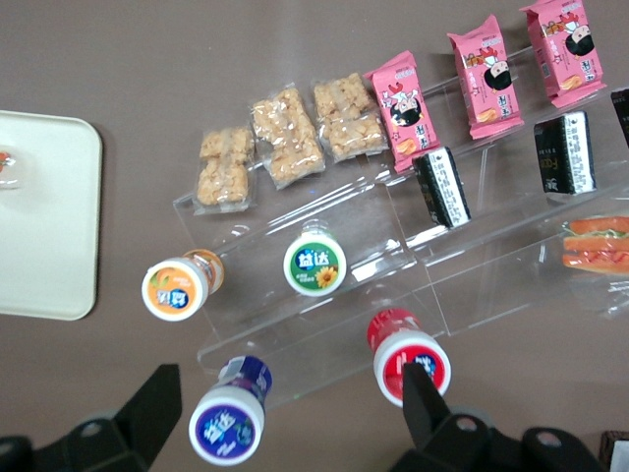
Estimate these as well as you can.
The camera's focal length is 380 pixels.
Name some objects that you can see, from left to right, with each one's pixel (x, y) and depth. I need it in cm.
1. packaged sandwich: [11, 166], 49.5 cm
2. white tray: [49, 223], 50.3 cm
3. orange gum bottle: [173, 289], 33.5 cm
4. pink snack packet: [410, 128], 41.9 cm
5. black snack package: [435, 171], 34.9 cm
6. pink snack packet: [481, 55], 40.9 cm
7. clear plastic display rack: [506, 260], 49.6 cm
8. pink snack packet: [559, 33], 40.5 cm
9. black snack package: [563, 146], 34.6 cm
10. packaged sandwich: [600, 244], 31.3 cm

